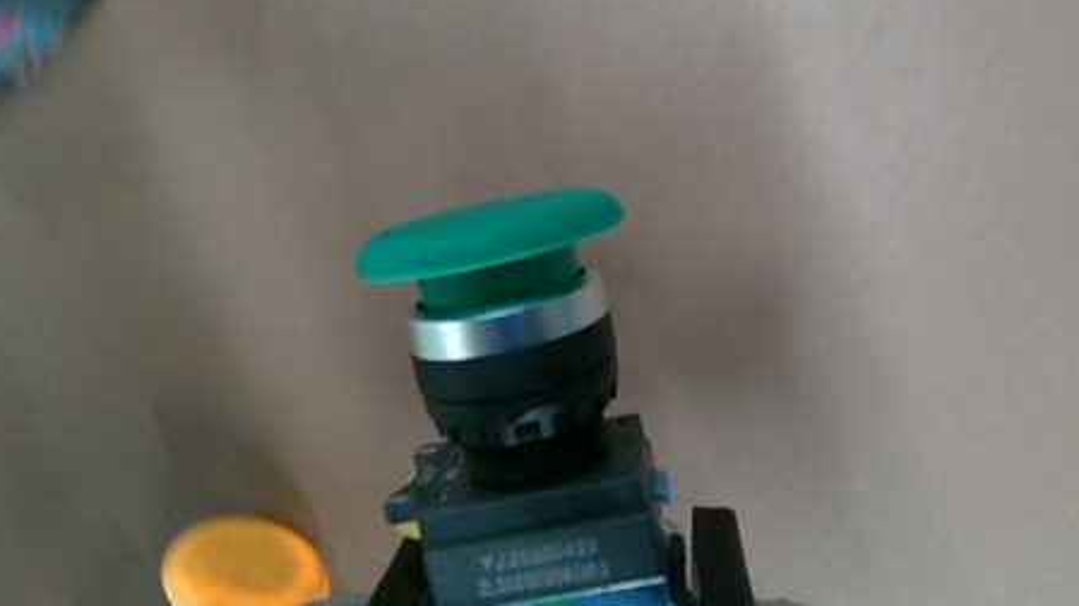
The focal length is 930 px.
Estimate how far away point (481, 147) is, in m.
0.225
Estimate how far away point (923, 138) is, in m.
0.221
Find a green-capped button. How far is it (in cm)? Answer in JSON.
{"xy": [486, 256], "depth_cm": 13.1}
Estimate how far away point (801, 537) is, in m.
0.238
